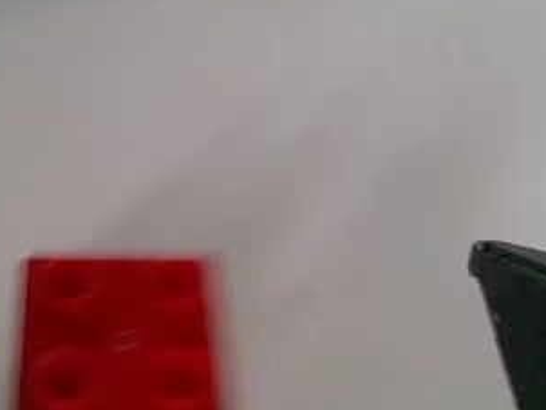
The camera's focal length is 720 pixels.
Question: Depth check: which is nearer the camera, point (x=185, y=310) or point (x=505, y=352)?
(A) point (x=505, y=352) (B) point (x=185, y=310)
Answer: A

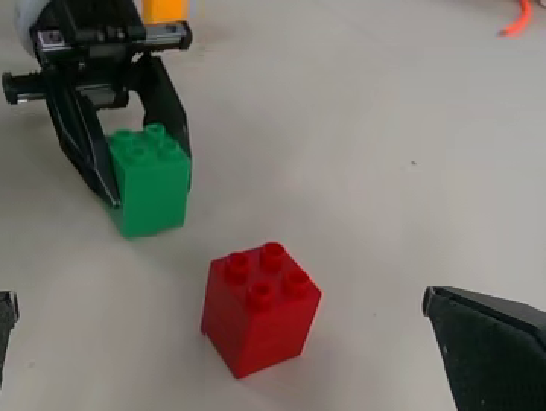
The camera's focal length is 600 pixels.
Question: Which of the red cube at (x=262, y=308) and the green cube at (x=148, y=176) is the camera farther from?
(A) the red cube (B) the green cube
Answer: B

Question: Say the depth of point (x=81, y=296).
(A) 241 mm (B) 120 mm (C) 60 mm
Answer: A

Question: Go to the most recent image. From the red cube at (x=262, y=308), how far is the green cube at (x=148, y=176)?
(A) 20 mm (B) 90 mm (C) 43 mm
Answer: B

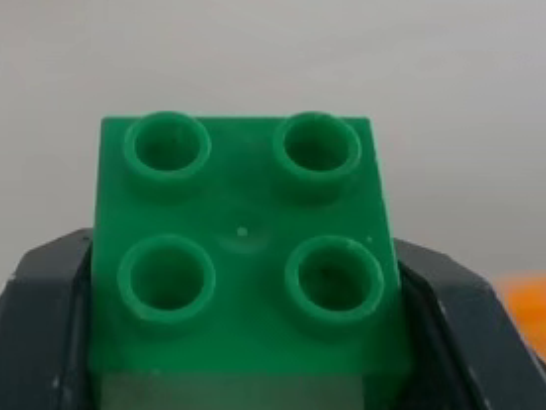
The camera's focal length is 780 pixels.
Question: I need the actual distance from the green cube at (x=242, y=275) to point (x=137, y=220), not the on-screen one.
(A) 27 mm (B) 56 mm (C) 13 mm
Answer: C

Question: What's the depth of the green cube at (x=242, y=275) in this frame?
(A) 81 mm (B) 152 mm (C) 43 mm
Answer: A

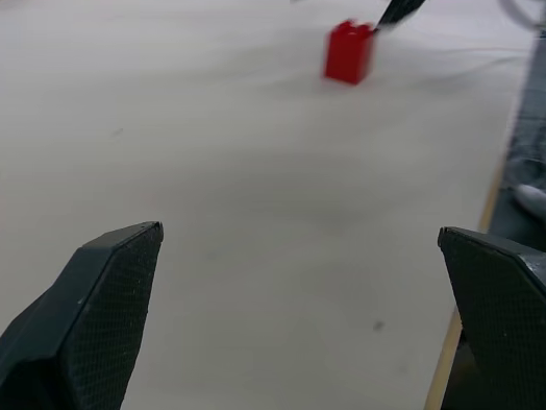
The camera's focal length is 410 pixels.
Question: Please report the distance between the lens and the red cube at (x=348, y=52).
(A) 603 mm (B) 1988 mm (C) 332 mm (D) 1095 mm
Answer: C

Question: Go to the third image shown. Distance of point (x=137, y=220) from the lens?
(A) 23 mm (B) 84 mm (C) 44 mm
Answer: B

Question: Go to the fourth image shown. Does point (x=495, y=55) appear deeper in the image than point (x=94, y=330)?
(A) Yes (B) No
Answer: A

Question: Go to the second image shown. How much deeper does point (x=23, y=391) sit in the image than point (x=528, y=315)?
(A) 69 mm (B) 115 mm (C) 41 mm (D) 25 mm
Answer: B

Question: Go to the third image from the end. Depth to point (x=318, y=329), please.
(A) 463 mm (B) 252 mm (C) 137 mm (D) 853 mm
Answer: B

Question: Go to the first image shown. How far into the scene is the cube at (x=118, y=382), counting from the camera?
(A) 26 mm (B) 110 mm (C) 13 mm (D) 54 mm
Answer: B

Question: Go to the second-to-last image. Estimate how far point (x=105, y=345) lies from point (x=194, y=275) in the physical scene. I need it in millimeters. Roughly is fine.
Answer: 11 mm.

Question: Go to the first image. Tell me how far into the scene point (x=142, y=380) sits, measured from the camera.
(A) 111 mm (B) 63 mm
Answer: A

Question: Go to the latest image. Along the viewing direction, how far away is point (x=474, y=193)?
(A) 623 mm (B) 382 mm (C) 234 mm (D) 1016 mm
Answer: C

